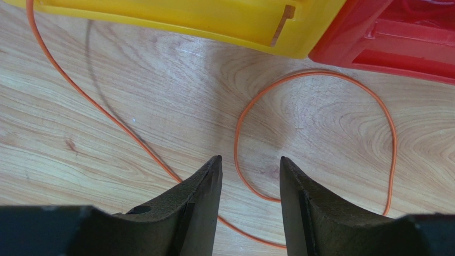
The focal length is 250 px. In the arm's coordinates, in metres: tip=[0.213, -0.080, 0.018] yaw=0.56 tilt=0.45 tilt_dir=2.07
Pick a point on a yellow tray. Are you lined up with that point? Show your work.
Yellow tray: at (274, 21)
Spot straight below the gripper: (249, 152)
Gap right in the picture ≈ 0.007 m
Gap up in the picture ≈ 0.078 m
Picture right, in the arm's axes = (cos(yaw), sin(yaw)) = (cos(0.56), sin(0.56)) = (0.847, 0.531)
Picture up, in the arm's axes = (-sin(yaw), cos(yaw)) = (-0.531, 0.847)
Move = gap right * picture right + gap up * picture up = 0.007 * (0.847, 0.531) + 0.078 * (-0.531, 0.847) = (-0.035, 0.070) m
Target = tip + move = (0.213, -0.080) + (-0.035, 0.070) = (0.178, -0.010) m
Length of the move = sqrt((-0.035)^2 + 0.070^2) = 0.078 m
Lined up (within 0.02 m)? 0.078 >= 0.02, so no
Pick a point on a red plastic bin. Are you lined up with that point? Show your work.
Red plastic bin: at (398, 35)
Spot straight below the gripper: (249, 152)
Gap right in the picture ≈ 0.051 m
Gap up in the picture ≈ 0.074 m
Picture right, in the arm's axes = (cos(yaw), sin(yaw)) = (cos(0.56), sin(0.56)) = (0.847, 0.531)
Picture up, in the arm's axes = (-sin(yaw), cos(yaw)) = (-0.531, 0.847)
Move = gap right * picture right + gap up * picture up = 0.051 * (0.847, 0.531) + 0.074 * (-0.531, 0.847) = (0.004, 0.090) m
Target = tip + move = (0.213, -0.080) + (0.004, 0.090) = (0.217, 0.010) m
Length of the move = sqrt(0.004^2 + 0.090^2) = 0.090 m
Lined up (within 0.02 m)? 0.090 >= 0.02, so no
